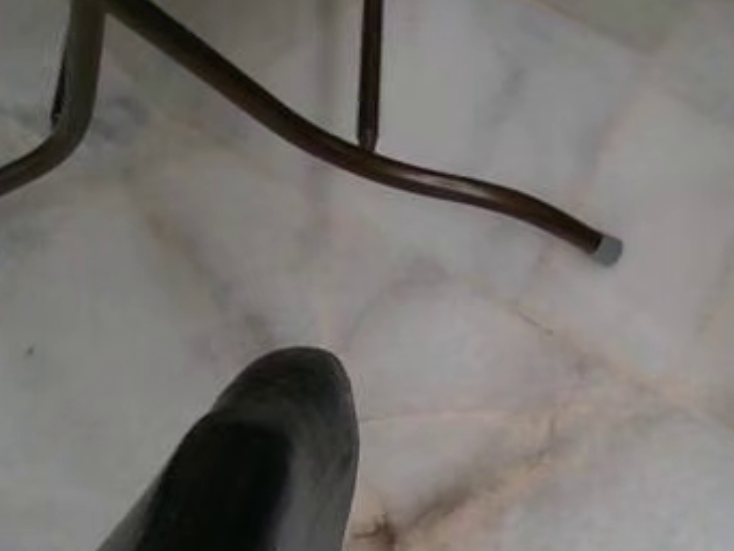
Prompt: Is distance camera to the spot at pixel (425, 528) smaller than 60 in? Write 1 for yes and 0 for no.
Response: 1

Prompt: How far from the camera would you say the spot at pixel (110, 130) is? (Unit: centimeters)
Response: about 90.4 cm

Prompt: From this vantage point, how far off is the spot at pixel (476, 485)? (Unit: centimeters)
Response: about 68.8 cm

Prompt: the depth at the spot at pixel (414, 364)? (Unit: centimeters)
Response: about 74.1 cm

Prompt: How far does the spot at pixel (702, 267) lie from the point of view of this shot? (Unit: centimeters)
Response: about 73.2 cm

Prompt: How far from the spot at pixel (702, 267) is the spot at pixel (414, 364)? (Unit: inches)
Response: about 10.4 in

